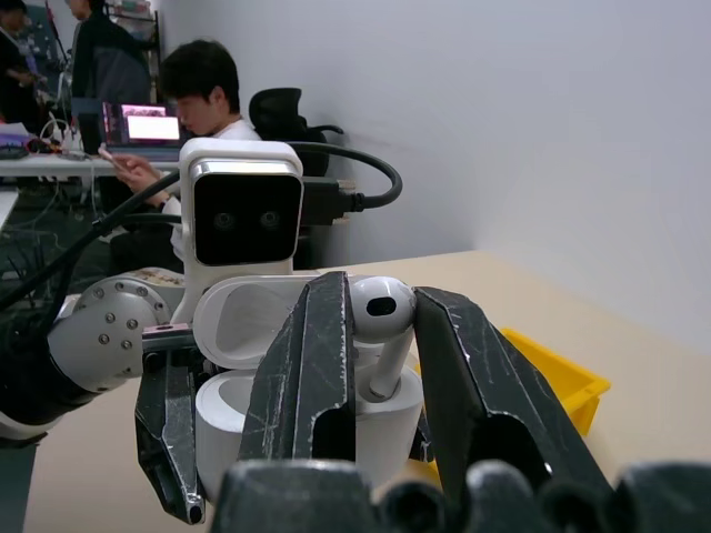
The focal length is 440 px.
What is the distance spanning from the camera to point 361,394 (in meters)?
0.11

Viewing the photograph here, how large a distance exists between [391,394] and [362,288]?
35mm

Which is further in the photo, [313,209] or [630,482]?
[313,209]

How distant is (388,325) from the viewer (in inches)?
3.72

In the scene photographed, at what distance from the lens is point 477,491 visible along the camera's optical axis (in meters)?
0.05

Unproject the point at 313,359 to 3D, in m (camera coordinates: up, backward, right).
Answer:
(-0.014, -0.065, -0.005)

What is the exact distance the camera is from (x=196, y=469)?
0.351ft

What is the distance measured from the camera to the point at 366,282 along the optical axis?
3.77 inches

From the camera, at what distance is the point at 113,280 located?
249mm

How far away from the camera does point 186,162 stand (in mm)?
161

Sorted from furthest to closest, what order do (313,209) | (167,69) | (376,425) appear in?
(167,69)
(313,209)
(376,425)

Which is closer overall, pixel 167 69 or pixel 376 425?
pixel 376 425

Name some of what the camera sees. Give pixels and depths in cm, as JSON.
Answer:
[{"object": "person", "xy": [199, 110], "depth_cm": 118.9}]

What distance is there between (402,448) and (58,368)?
21.7cm

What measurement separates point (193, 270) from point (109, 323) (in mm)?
104

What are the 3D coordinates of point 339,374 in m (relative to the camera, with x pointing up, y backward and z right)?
(-0.016, -0.062, -0.001)

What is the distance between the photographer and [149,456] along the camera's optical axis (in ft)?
0.37
